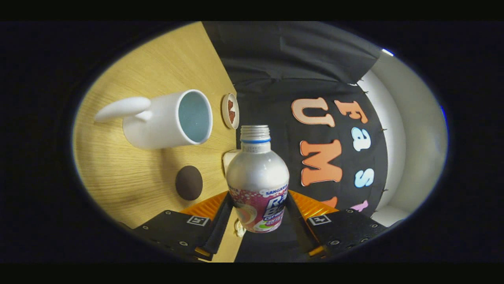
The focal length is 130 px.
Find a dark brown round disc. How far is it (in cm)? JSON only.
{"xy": [189, 182], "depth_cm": 28.6}
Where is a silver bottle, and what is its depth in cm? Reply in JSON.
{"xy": [258, 179], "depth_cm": 10.4}
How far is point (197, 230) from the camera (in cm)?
5.9
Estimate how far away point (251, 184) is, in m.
0.10
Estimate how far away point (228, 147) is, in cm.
64.1
